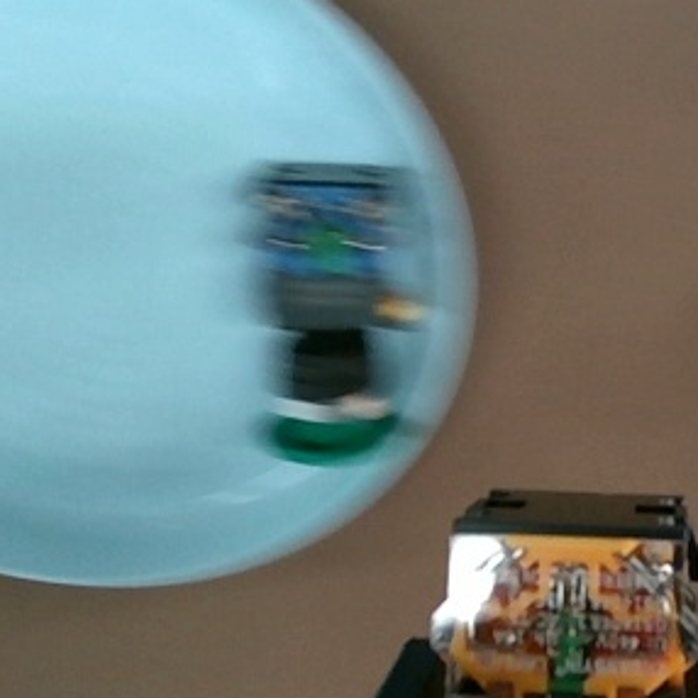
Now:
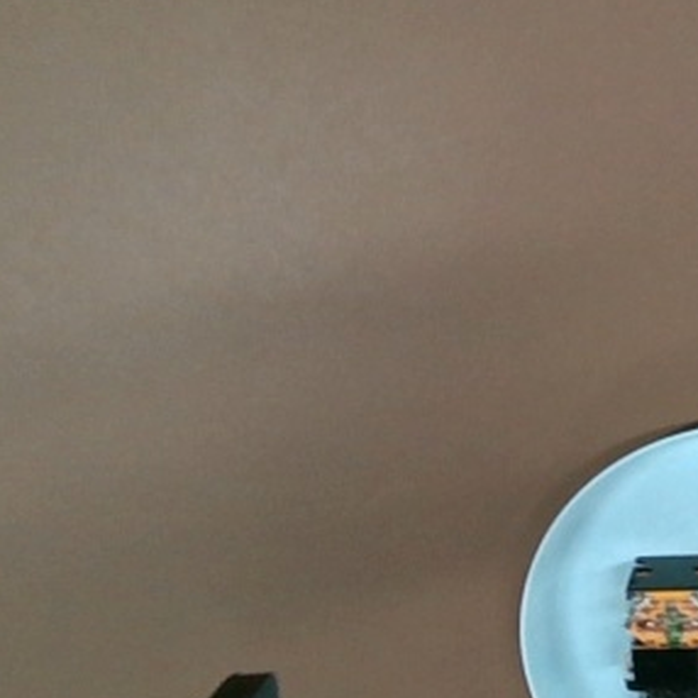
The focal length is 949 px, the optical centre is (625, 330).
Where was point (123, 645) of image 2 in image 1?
out of view
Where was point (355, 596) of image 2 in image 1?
out of view
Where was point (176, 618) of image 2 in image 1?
out of view
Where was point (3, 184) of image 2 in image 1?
out of view
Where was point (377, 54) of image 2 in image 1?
out of view
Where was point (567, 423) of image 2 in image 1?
out of view
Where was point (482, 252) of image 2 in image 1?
out of view
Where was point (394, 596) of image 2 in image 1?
out of view
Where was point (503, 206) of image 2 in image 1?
out of view
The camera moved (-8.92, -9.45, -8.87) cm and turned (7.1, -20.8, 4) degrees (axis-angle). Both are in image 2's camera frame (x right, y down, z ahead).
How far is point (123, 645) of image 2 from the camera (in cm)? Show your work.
Same point in image 1: out of view, so can't triangulate
Depth by eye ≈ 41.4 cm
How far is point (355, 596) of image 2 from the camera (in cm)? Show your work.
Same point in image 1: out of view, so can't triangulate
Depth by eye ≈ 39.5 cm
